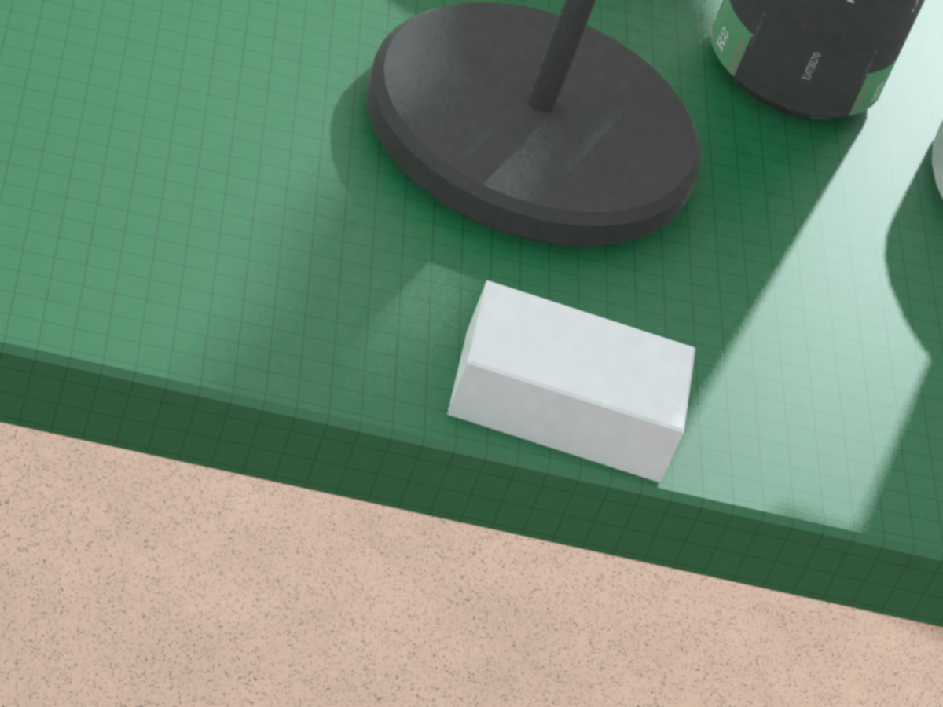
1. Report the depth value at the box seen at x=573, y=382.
33.1 inches
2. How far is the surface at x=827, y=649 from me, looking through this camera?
87.1 inches
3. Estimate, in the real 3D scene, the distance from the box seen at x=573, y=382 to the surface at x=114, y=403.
5.1 inches
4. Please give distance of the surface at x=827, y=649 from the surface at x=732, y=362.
52.7 inches
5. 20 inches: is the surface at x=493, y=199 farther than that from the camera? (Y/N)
Y
